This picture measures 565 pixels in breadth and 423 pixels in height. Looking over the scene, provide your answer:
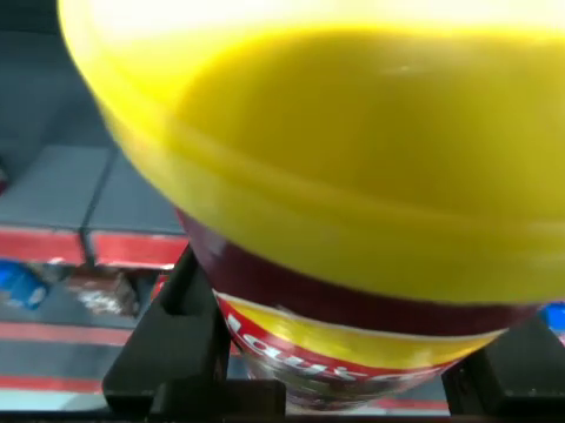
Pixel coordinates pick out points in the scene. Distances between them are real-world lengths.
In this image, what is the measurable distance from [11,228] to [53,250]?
0.187 feet

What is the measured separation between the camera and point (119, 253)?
18.22 inches

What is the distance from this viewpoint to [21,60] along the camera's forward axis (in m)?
0.606

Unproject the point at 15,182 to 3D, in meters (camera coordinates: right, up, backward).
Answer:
(-0.344, 0.037, -0.506)

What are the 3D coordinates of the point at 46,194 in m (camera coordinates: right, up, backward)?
(-0.299, 0.022, -0.496)

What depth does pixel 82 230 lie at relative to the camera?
0.472 metres

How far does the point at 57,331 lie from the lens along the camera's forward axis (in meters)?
0.847

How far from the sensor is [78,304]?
85.9 centimetres

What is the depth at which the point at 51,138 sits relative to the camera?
54.9 centimetres

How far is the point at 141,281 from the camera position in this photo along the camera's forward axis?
2.668ft

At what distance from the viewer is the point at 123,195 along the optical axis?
495 mm

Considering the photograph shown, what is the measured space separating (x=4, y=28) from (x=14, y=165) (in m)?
0.220

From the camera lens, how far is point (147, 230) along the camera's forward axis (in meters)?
0.465

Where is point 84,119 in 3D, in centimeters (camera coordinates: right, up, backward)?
(-29.1, 13.5, -57.1)
